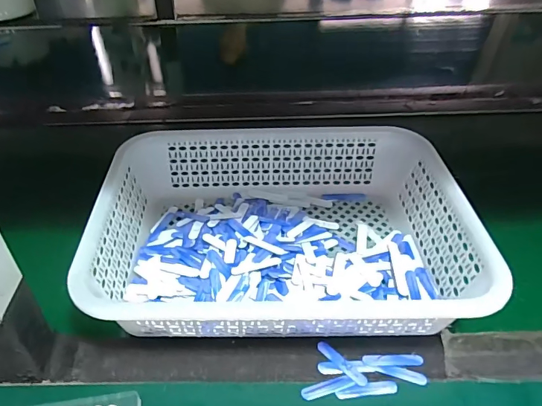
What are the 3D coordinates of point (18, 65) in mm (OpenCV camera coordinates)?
(-708, -385, 1151)

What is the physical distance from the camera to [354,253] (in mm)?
471

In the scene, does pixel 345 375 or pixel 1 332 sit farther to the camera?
pixel 345 375

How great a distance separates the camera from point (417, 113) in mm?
740

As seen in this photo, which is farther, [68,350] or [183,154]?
[183,154]

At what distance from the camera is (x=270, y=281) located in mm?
417

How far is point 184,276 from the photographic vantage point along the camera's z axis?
0.43 metres

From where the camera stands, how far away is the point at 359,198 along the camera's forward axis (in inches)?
21.69

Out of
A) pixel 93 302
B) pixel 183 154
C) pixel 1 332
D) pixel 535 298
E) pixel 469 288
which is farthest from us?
pixel 535 298

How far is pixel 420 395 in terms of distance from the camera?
359mm

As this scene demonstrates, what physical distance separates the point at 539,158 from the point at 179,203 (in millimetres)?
573

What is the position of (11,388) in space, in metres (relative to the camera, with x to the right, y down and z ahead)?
(-0.216, 0.155, 0.341)

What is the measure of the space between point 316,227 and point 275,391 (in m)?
0.20

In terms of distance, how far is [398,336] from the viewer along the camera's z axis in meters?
0.40

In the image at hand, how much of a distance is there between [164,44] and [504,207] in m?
0.89

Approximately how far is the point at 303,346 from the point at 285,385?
40 mm

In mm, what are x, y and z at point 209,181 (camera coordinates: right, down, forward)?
(-79, -27, 543)

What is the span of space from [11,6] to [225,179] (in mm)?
964

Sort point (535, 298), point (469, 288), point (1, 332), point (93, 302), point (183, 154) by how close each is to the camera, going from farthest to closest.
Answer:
point (535, 298)
point (183, 154)
point (469, 288)
point (93, 302)
point (1, 332)

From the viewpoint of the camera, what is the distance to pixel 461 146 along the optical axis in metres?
0.75

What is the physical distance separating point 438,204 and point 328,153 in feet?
0.48

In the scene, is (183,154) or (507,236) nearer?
(183,154)

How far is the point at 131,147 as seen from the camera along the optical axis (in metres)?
0.48
